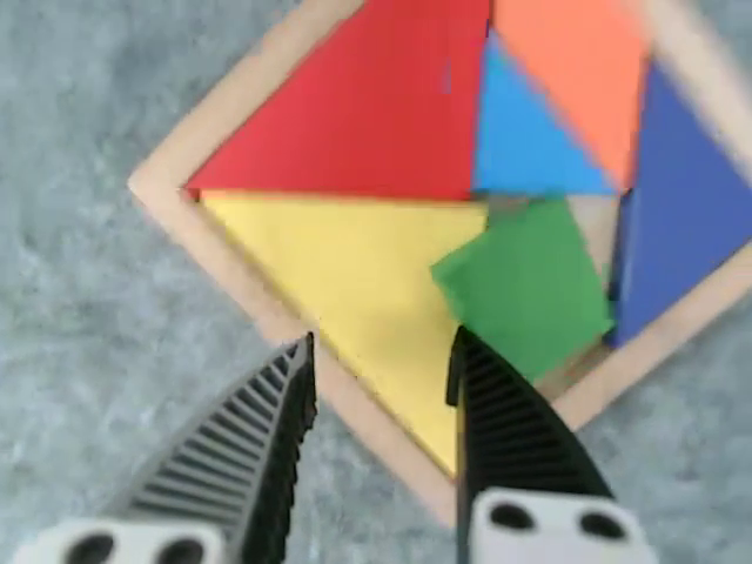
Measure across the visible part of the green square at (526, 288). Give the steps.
Real size ≈ 3.1 cm
Edges: (469, 328), (586, 248)
Size in pixels = √((586 - 469)² + (328 - 248)²) = 142 px
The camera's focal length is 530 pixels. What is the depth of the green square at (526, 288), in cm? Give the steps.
Distance = focal length · real size / size in pixels = 530 · 3.1 / 142 = 11.6 cm
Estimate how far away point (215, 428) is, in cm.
9.4
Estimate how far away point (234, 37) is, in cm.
11.0
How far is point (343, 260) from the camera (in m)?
0.122
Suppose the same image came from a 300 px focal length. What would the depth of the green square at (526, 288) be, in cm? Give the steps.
Distance = focal length · real size / size in pixels = 300 · 3.1 / 142 = 6.5 cm
